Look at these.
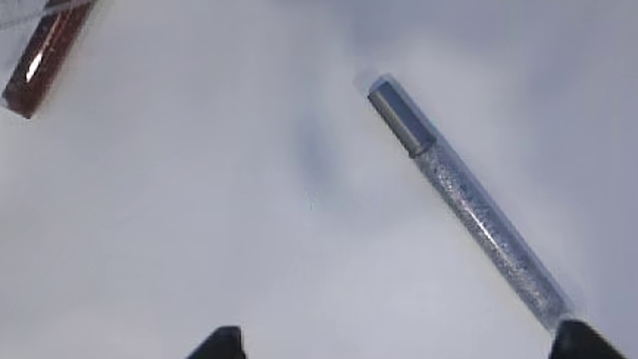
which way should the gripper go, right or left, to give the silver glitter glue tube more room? left
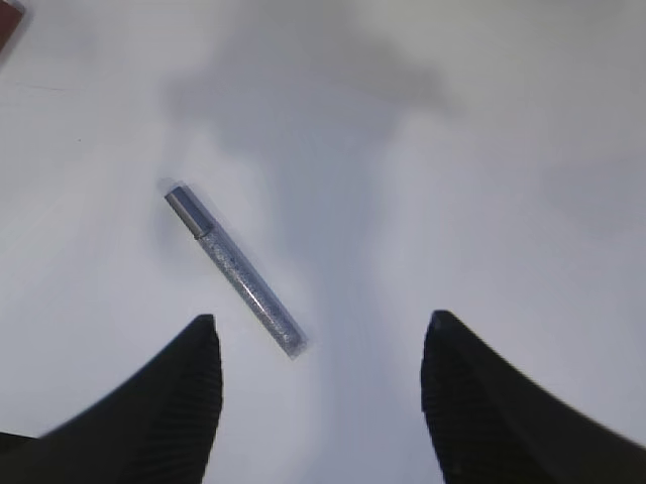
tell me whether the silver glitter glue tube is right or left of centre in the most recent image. left
